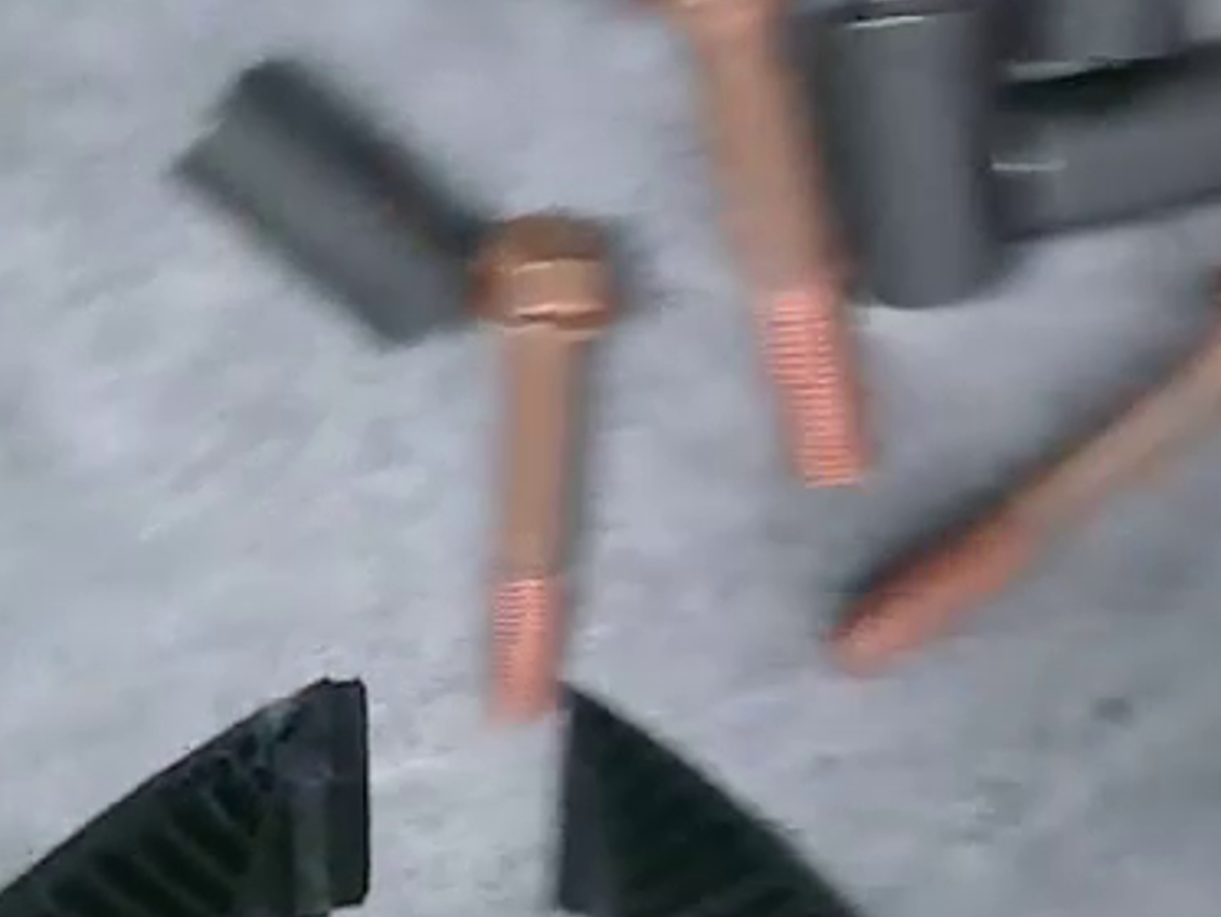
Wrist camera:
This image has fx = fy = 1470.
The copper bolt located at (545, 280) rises 1.6 cm from the tabletop.
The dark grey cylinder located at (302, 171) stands 1.6 cm high.
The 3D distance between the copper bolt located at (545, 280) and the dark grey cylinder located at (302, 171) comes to 3.1 cm.
